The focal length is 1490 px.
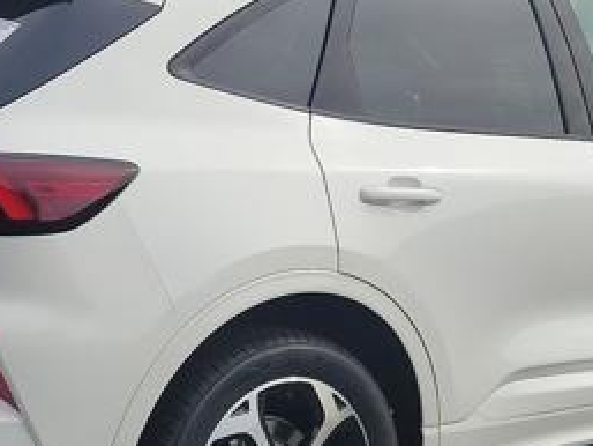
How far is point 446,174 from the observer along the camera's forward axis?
378 centimetres

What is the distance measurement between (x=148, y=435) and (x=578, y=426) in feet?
4.55

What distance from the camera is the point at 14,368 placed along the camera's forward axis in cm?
316

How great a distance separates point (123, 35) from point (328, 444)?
111 centimetres

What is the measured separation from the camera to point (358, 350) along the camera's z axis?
378 cm

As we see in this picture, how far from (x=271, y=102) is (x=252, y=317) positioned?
52 centimetres

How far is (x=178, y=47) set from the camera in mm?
3520

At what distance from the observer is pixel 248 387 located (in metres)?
3.45

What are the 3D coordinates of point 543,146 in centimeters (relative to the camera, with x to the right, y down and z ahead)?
(68, -21, 408)

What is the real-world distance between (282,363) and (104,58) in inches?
32.1

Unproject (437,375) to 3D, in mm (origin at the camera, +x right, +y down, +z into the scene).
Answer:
(360, 389, 3790)

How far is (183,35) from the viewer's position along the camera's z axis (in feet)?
11.6

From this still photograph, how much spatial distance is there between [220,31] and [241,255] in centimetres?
58

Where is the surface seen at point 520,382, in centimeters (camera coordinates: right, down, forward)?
(60, 43, 399)

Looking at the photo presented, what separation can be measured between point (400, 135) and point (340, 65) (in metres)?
0.23

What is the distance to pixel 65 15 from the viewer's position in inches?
137

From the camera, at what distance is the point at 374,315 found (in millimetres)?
3673

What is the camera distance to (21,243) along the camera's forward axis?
317cm
